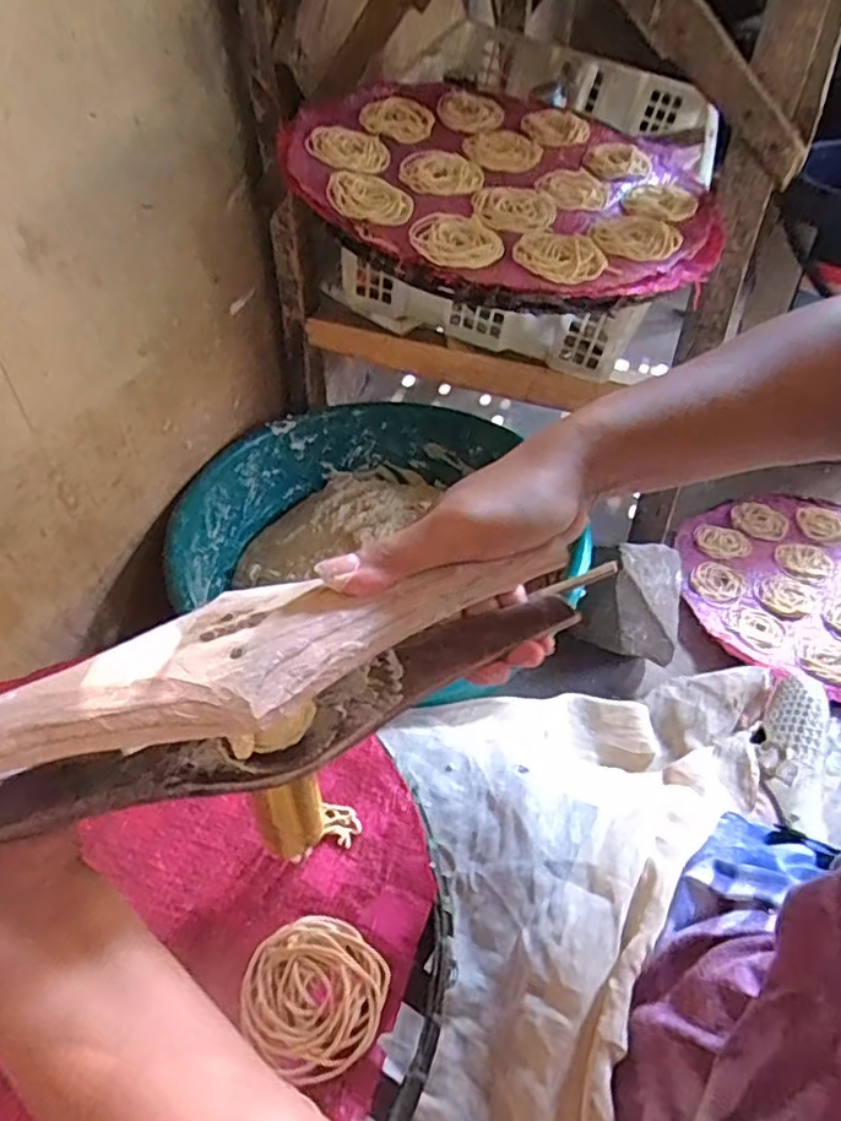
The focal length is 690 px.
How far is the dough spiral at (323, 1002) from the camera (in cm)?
34.2
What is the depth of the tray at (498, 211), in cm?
58.1
